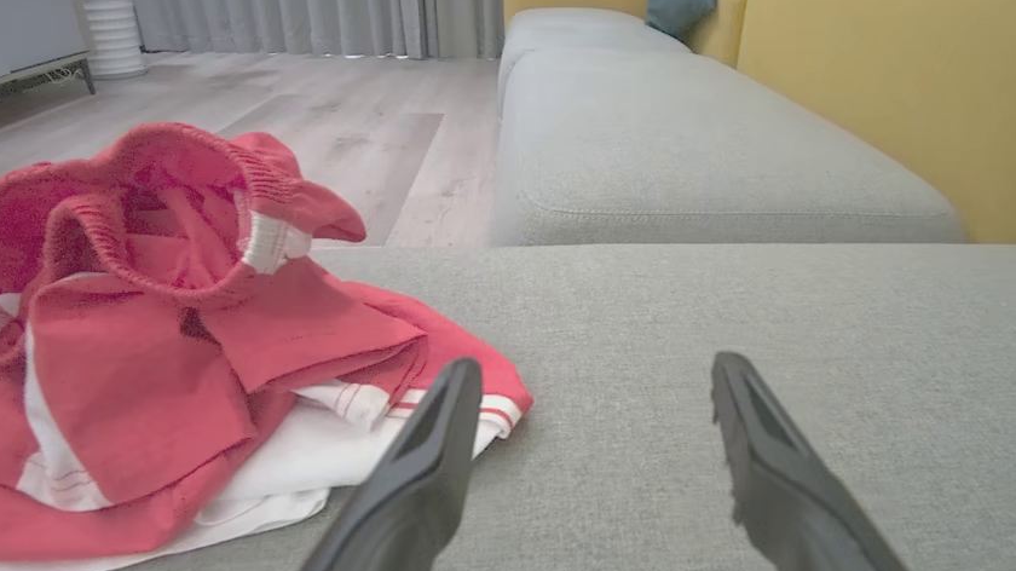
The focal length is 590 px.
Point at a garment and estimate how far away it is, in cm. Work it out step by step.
Position in the image: (157, 345)
Edges: (97, 155), (231, 538)
Apparent size = sqrt((231 - 97)^2 + (538 - 155)^2) = 406 px
True size ≈ 15.5 cm
Depth = focal length * true size / apparent size = 590 * 15.5 / 406 = 22.5 cm
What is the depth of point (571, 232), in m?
0.641
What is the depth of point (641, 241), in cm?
64.9
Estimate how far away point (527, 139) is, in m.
0.833
